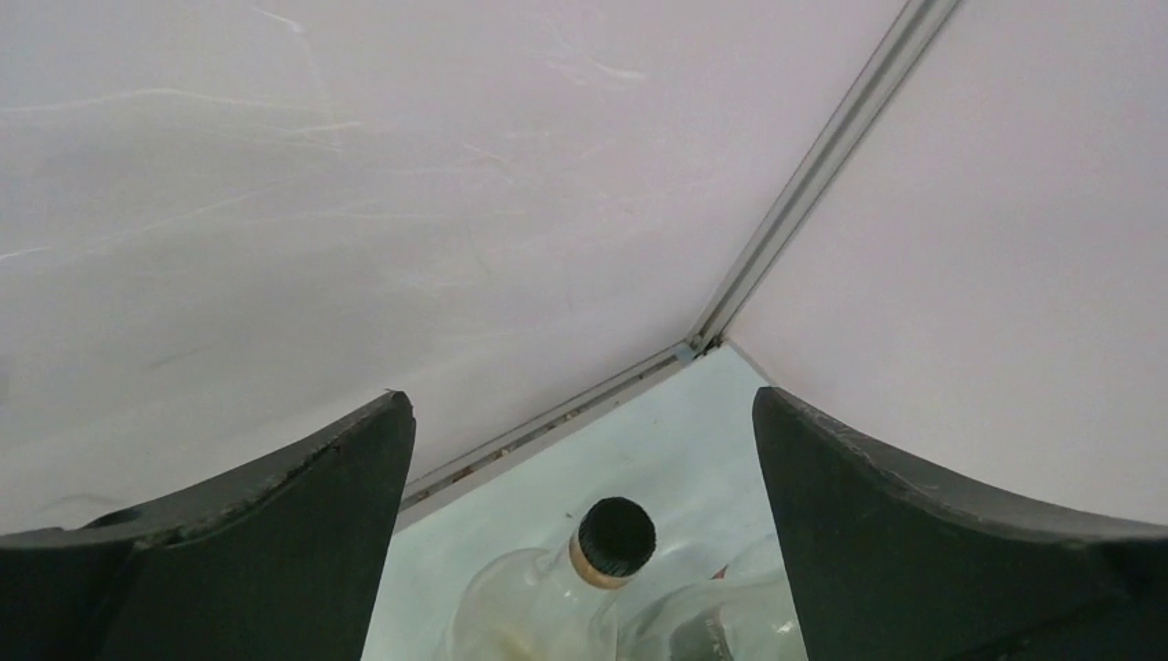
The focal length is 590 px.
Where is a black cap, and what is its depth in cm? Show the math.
Pixel: (619, 533)
Edges: (589, 509), (644, 564)
Span in pixels = sqrt((644 - 589)^2 + (564 - 509)^2) = 78 px
Real span ≈ 2.8 cm
Distance from the camera = focal length * real span / span in pixels = 590 * 2.8 / 78 = 21.2 cm
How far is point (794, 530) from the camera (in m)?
0.121
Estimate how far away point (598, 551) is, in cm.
21.2
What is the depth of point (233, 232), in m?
0.235
